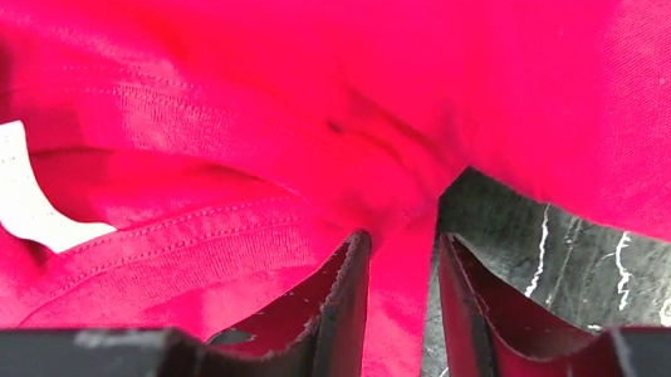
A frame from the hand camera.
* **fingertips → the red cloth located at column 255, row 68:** 2.6 in
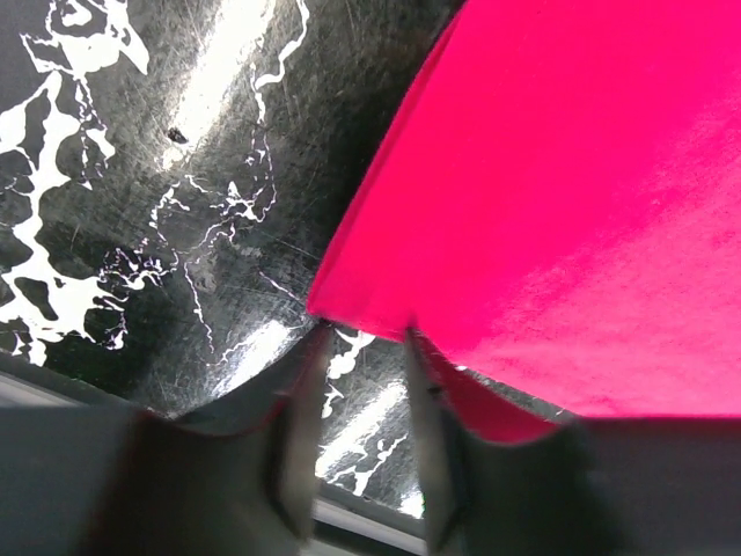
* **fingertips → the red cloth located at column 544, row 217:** 2.6 in
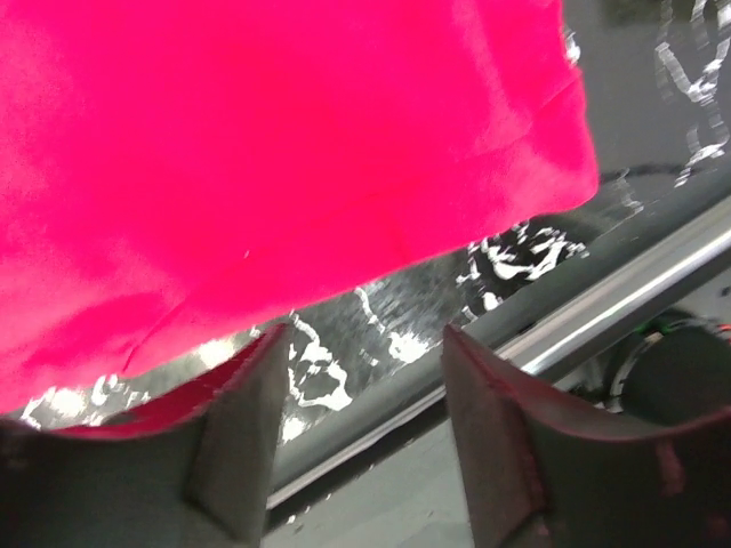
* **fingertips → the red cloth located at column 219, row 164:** 2.9 in
